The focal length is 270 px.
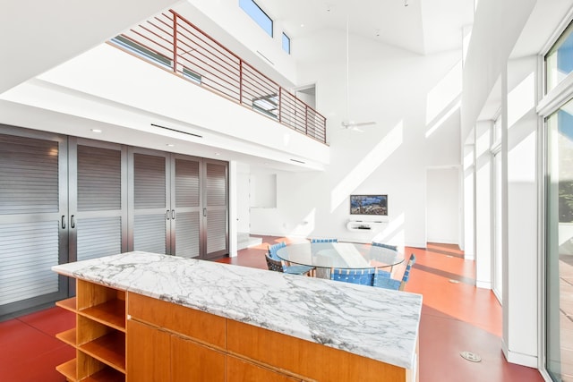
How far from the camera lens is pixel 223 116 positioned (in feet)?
14.6

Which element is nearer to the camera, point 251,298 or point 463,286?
point 251,298

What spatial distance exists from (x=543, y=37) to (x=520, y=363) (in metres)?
2.75

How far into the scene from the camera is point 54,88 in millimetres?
2580

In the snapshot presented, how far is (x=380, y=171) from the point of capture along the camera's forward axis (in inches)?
334

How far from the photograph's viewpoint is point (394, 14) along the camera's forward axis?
23.2 feet

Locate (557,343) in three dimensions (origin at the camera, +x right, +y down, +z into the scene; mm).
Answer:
(2096, 1185, 2127)

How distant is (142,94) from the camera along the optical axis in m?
3.20

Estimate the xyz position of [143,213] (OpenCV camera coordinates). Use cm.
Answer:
(-253, 40, 487)

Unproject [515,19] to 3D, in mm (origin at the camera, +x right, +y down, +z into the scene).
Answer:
(1903, -1430, 2287)

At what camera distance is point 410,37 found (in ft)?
24.8

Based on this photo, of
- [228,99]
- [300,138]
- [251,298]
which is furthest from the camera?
[300,138]

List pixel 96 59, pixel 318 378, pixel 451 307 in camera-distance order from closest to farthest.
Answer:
pixel 318 378, pixel 96 59, pixel 451 307

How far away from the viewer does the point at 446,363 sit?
2512 mm

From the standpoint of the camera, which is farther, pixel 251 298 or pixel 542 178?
pixel 542 178

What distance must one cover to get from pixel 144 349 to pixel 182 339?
35cm

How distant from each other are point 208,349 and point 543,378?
2762mm

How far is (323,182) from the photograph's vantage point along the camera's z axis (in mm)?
9328

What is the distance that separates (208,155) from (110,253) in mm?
2550

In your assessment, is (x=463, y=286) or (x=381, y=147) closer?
(x=463, y=286)

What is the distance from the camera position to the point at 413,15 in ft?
22.6

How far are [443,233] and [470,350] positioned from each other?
253 inches

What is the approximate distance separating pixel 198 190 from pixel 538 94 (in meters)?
5.54
